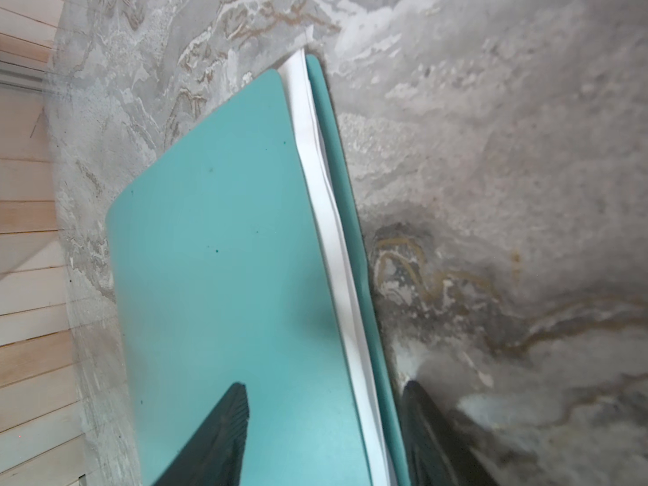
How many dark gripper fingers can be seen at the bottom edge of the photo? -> There are two dark gripper fingers.
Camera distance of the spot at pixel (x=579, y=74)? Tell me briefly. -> 2.5 inches.
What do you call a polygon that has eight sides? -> An octagon
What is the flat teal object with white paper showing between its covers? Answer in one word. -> Folder
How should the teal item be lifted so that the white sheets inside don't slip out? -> Pinch it closed and keep it level
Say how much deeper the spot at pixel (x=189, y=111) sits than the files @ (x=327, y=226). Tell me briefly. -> Around 2.8 inches, I think.
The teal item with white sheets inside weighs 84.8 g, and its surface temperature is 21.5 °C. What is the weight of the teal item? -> The teal item weighs 84.8 g.
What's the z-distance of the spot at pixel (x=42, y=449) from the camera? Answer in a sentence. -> It's 22.6 inches away.
